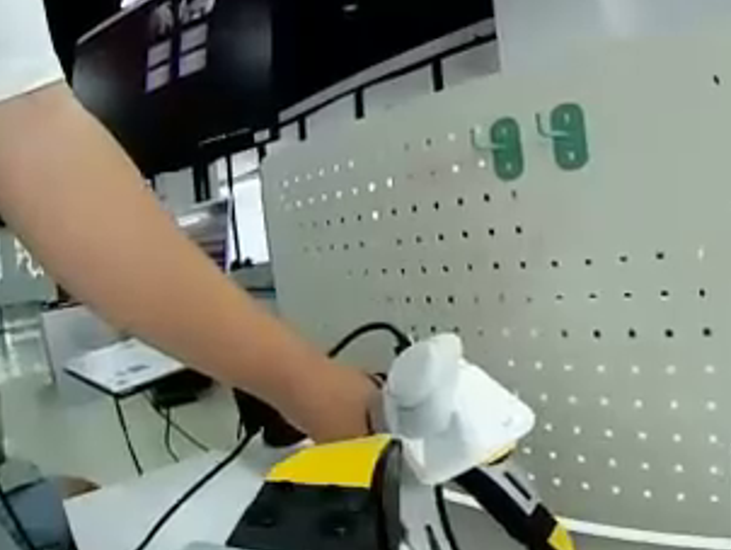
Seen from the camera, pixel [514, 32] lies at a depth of 2752 millimetres.
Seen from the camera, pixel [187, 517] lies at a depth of 504 millimetres.
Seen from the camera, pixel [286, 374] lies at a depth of 312 millimetres.
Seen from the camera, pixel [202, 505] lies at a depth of 534 millimetres.
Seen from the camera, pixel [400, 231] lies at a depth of 448 millimetres.
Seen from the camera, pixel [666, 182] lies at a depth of 264 millimetres.
